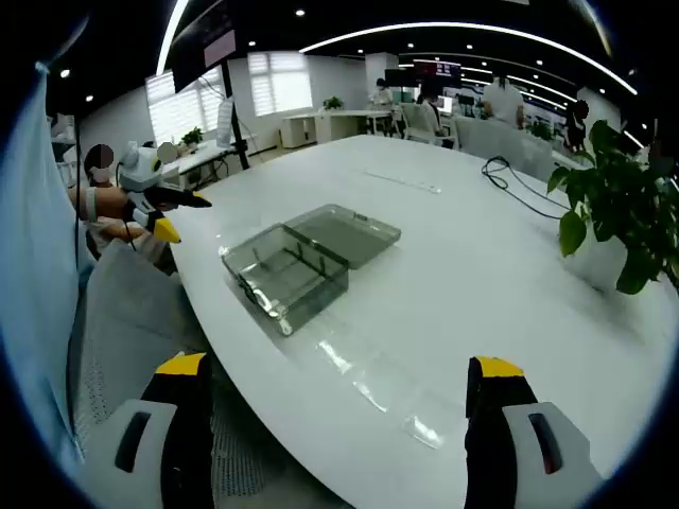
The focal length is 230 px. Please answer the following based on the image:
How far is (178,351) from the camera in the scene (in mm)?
231

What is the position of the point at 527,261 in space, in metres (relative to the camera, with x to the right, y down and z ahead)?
(0.339, 0.003, 0.302)

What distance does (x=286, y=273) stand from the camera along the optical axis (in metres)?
0.332

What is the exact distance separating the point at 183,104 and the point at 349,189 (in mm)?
4689

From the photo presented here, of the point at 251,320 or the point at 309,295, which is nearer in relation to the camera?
the point at 309,295

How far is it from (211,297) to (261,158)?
437.1cm

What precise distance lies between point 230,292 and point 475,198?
58.4 cm

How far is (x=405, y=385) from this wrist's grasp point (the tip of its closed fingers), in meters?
0.111

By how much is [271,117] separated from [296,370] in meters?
5.213

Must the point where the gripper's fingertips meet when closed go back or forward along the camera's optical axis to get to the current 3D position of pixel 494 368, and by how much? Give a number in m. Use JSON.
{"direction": "back", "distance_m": 0.052}

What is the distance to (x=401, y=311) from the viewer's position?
264 millimetres

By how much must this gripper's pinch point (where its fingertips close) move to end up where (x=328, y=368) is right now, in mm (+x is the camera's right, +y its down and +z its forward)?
(-17, 52, 90)

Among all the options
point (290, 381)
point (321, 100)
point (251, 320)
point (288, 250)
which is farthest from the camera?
point (321, 100)

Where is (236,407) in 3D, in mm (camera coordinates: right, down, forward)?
(-111, 158, 182)

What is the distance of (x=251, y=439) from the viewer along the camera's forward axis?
154 millimetres

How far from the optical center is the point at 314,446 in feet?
0.493

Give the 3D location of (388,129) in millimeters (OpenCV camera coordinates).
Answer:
(877, -2348, 3517)

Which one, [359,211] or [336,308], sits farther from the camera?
[359,211]

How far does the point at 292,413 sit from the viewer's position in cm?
17.8

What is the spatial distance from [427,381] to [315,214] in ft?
1.071

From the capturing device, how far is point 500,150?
3.100 feet

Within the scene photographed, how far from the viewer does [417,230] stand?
39.3 cm

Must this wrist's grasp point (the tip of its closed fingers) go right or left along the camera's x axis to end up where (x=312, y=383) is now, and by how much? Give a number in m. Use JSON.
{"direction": "left", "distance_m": 0.032}

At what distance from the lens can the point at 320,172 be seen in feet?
2.261

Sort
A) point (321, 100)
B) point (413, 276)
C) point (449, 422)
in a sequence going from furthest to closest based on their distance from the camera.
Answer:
1. point (321, 100)
2. point (413, 276)
3. point (449, 422)

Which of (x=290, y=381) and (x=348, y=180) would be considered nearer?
(x=290, y=381)

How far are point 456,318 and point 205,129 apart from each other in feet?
16.047
